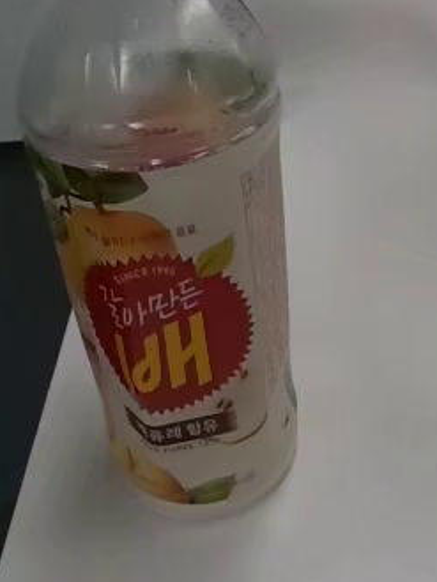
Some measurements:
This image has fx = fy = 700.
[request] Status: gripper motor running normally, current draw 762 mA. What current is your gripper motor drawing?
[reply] My gripper motor is drawing 762 mA.
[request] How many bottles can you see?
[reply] Just one.
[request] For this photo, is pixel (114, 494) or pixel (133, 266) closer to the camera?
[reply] pixel (133, 266)
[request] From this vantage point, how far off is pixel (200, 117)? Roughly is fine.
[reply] ~15cm
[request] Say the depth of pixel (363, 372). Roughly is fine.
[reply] ~28cm
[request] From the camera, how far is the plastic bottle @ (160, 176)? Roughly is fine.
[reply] ~15cm
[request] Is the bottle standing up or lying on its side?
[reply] The bottle is standing upright.
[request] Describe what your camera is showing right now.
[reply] A clear plastic bottle stands on a white surface, seen from above at a slight angle. Its label has a red badge with Korean writing in white and yellow, along with pictures of yellowish fruit and green leaves. There is a dark area beyond the edge of the surface on the left.
